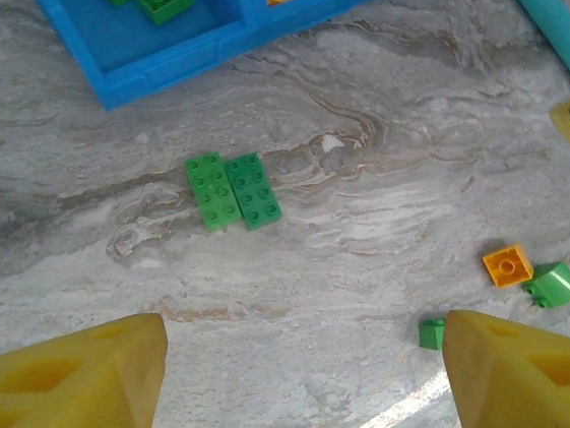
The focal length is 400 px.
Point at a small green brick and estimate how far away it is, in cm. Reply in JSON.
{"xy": [432, 331], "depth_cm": 33.6}
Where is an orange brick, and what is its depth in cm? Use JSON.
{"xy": [506, 264], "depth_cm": 37.7}
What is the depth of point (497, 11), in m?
0.488
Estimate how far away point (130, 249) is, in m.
0.340
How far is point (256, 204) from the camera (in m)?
0.349
